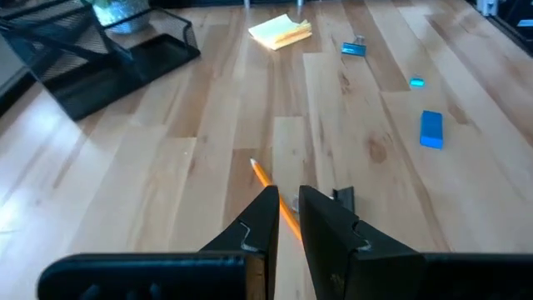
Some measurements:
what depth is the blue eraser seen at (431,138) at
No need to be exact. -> 28 centimeters
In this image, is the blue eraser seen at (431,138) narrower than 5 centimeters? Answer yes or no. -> Yes
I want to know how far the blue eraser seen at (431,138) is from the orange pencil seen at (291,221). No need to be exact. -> 17 centimeters
